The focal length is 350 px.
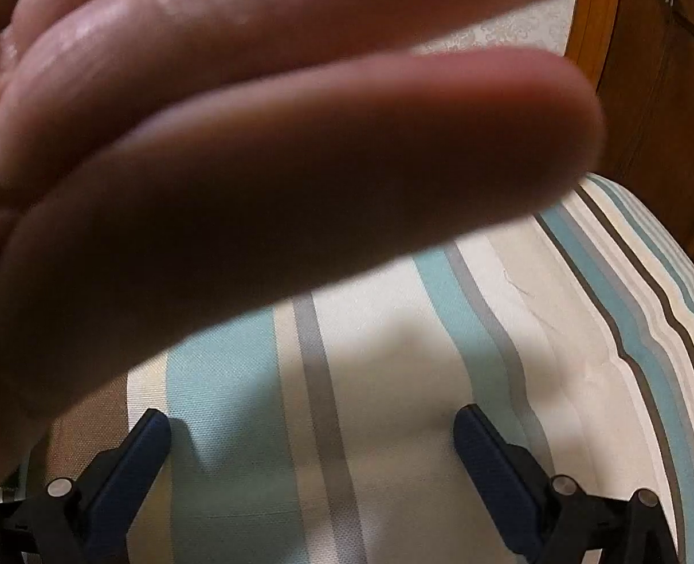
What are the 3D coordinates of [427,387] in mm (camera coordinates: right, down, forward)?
(29, 37, 119)

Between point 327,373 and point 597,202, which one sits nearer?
point 327,373

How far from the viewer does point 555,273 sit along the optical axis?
0.534 feet

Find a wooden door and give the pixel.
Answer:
[682,124]

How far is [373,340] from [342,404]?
2.8 cm

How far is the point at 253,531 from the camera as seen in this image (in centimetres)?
8.2

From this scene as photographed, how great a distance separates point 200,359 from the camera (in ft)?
0.39

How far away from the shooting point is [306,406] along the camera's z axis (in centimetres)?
11.1

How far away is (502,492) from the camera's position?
69 mm

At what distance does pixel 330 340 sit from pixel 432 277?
0.06 meters

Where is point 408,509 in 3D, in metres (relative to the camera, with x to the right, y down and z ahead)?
(0.021, 0.069, 0.091)

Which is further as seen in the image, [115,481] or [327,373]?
[327,373]

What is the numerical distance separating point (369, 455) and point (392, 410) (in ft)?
0.06

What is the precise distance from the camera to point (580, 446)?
0.342 feet

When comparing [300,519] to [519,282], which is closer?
[300,519]

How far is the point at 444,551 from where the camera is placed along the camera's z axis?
0.269 ft

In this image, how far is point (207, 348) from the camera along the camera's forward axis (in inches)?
4.83

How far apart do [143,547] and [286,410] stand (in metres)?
0.07
